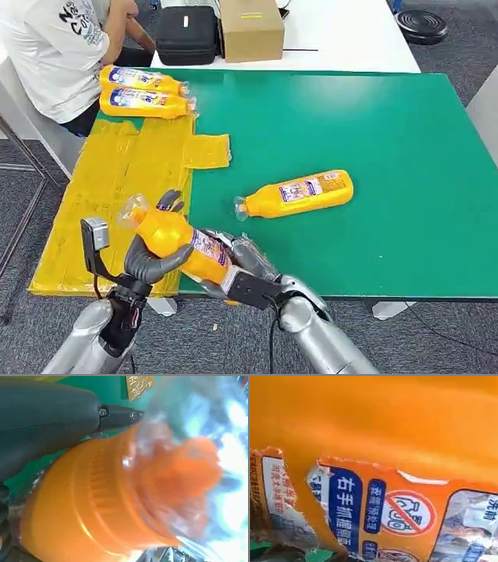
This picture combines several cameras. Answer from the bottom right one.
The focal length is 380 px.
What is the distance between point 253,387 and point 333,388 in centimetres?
1.9

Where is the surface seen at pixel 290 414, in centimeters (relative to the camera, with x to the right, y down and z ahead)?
(-1.9, -1.2, 8.9)

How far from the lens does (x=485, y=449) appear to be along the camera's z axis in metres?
0.084

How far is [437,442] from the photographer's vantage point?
8.5 cm

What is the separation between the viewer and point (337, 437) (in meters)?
0.088

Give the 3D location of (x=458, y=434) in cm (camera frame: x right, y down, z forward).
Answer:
(1.9, -0.8, 8.4)

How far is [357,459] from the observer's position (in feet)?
0.287

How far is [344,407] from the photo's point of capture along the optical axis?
88mm

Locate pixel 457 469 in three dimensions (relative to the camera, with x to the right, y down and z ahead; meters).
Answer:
(0.019, 0.000, 0.084)

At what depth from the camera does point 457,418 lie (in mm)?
85

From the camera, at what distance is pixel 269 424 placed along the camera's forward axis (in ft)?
0.295

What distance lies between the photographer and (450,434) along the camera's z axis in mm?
85

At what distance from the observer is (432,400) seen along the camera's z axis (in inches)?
3.37
